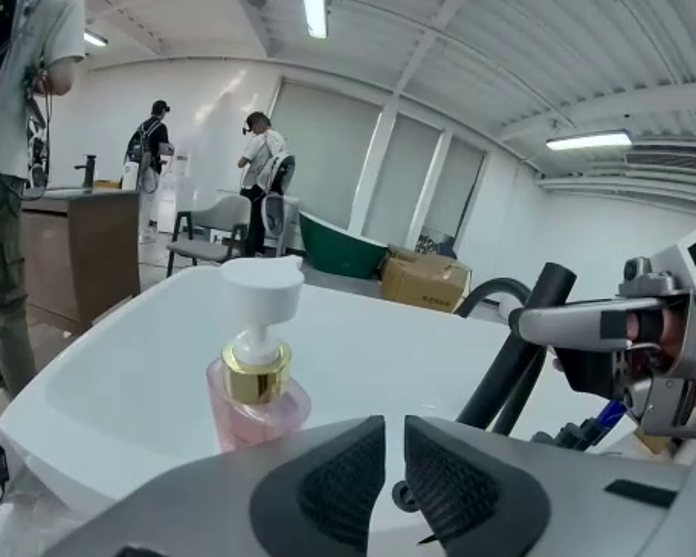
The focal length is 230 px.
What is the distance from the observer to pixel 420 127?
125.73 inches

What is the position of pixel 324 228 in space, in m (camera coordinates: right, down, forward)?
(-0.289, -0.604, 2.798)

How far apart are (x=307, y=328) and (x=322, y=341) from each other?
69 millimetres

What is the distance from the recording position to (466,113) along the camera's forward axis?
9.203ft

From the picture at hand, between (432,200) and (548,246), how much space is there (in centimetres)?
226.4

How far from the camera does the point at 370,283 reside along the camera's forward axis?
3106 mm

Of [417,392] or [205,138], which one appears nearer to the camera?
[417,392]

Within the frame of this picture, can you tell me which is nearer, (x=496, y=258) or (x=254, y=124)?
(x=254, y=124)

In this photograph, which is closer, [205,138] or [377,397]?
[377,397]

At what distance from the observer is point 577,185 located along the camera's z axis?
2.412 metres

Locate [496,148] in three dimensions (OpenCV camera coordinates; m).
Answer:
(2.386, -2.270, 3.156)

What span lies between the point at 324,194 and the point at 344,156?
64.2cm

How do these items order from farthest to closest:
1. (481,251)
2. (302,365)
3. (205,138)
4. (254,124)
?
(481,251)
(205,138)
(254,124)
(302,365)

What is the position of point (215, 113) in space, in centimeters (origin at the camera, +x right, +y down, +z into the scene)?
(-197.8, -238.7, 290.0)

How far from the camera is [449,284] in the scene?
2.281 metres

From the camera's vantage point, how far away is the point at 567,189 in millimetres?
2799

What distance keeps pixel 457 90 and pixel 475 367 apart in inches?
136.62

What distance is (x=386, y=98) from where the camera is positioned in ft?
9.787

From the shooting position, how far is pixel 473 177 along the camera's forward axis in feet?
11.196

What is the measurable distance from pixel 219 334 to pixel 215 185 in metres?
3.262

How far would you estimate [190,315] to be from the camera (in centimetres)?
64.2

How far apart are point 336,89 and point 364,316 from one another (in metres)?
3.611

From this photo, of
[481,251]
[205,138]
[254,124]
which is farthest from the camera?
[481,251]
